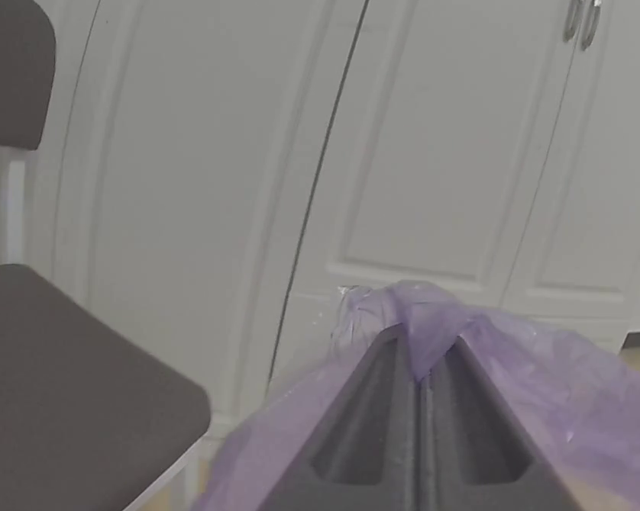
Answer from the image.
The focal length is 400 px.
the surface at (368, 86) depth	56 centimeters
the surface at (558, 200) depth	66 centimeters
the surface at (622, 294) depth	77 centimeters
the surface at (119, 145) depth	58 centimeters
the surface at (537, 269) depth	72 centimeters
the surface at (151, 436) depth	36 centimeters
